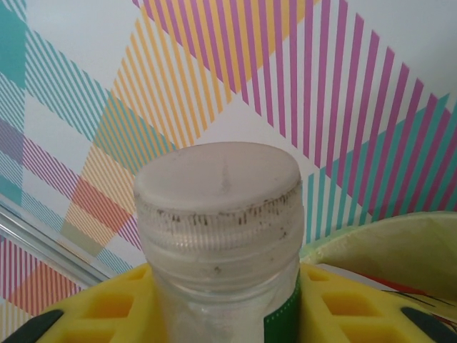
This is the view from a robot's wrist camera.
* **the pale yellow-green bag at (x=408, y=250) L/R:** right
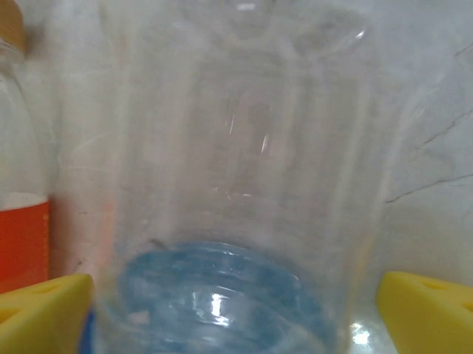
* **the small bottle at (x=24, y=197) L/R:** left
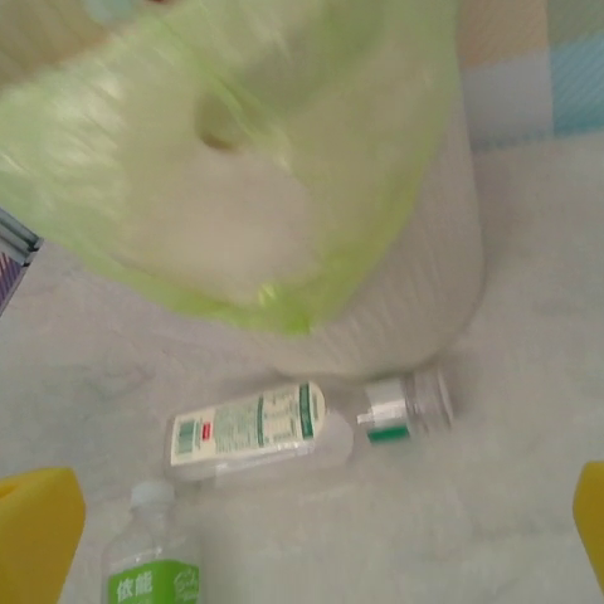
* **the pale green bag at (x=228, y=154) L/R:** left
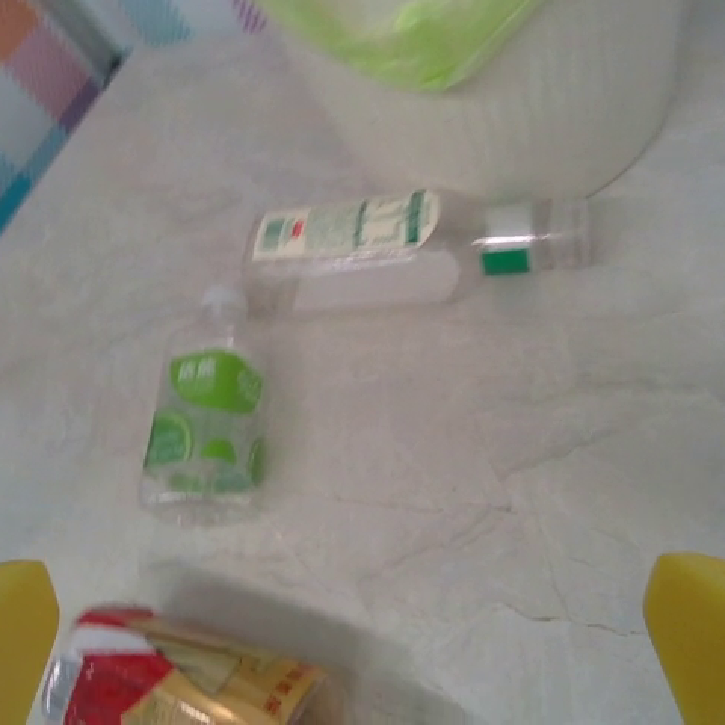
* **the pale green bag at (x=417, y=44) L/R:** right
